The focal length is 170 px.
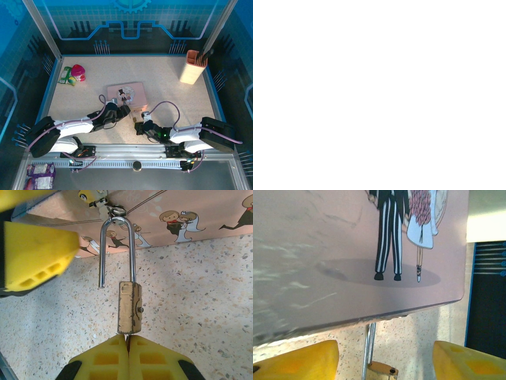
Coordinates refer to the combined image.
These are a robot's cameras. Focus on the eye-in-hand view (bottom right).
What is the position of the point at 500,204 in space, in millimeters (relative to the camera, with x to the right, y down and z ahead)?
(291, -194, 402)

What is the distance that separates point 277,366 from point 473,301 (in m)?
0.699

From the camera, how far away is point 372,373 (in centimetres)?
13.5

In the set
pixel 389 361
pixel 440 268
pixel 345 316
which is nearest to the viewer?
pixel 345 316

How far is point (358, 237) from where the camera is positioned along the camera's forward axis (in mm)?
65

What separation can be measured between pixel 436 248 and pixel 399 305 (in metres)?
0.060

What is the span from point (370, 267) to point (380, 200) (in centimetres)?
3.0

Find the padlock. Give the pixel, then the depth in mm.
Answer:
[378, 376], 135 mm

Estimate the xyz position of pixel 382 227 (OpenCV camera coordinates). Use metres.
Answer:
(0.001, -0.025, 0.076)

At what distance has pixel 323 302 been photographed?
0.055 meters

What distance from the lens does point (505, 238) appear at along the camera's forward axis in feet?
1.494

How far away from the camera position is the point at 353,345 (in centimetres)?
18.0

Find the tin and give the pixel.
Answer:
[352,249]

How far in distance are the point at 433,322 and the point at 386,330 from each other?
15.7 centimetres

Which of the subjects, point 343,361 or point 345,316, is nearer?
point 345,316

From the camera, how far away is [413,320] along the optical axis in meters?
0.279

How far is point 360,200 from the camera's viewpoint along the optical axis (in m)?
0.065

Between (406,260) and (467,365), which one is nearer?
(467,365)

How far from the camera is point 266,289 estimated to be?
0.043m
